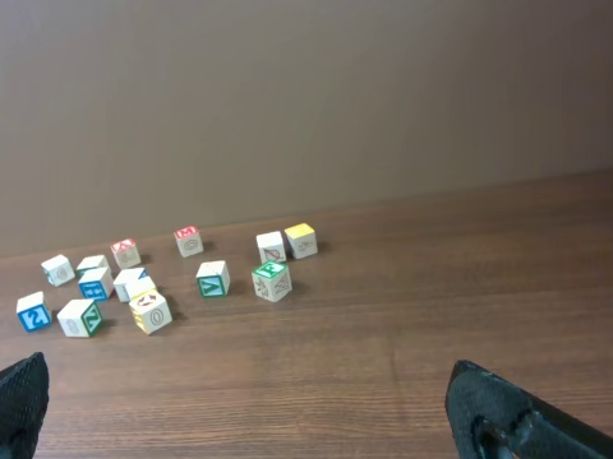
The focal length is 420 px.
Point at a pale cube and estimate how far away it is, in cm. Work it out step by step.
Location: (151, 307)
Edges: (134, 319), (168, 304)
Size in the image = √((168 − 134)² + (319 − 304)²) = 37 px
Actual size ≈ 3.7 cm
Distance = focal length × actual size / size in the image = 420 × 3.7 / 37 = 42.0 cm
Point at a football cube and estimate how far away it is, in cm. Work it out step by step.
Location: (213, 273)
Edges: (213, 262), (213, 296)
Size in the image = 296 − 262 = 34 px
Actual size ≈ 3.9 cm
Distance = focal length × actual size / size in the image = 420 × 3.9 / 34 = 48.2 cm
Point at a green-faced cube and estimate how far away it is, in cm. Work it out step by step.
Location: (270, 276)
Edges: (267, 261), (275, 300)
Size in the image = √((275 − 267)² + (300 − 261)²) = 40 px
Actual size ≈ 4.2 cm
Distance = focal length × actual size / size in the image = 420 × 4.2 / 40 = 44.1 cm
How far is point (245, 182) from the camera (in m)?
0.617
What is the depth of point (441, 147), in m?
0.568
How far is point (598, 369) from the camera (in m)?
0.289
